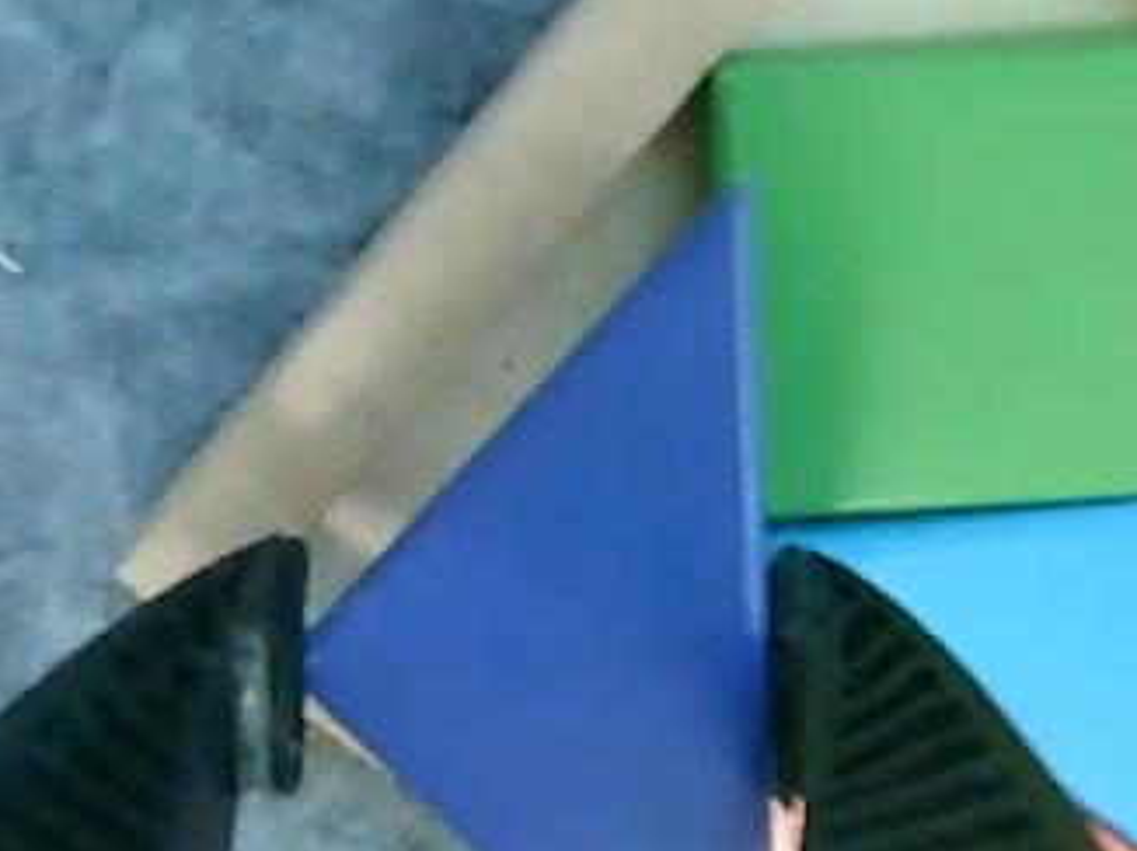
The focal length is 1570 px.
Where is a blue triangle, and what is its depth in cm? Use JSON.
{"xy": [542, 657], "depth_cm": 11.1}
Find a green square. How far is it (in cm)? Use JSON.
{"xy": [985, 211], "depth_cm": 11.4}
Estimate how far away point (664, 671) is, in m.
0.110
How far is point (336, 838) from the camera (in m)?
0.141
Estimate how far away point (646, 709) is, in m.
0.111
